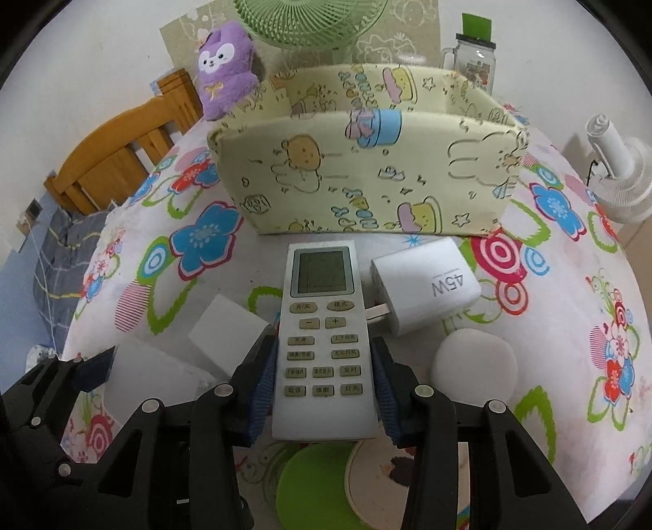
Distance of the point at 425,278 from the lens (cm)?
Roughly 13.3 cm from the viewpoint.

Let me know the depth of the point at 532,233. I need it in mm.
Looks like 164 mm.

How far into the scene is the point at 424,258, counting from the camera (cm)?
About 14.0 cm from the camera.

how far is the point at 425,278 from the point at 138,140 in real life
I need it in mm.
Straight line: 794 mm.

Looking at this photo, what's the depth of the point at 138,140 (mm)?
487 mm, roughly.

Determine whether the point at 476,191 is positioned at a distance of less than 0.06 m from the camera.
No

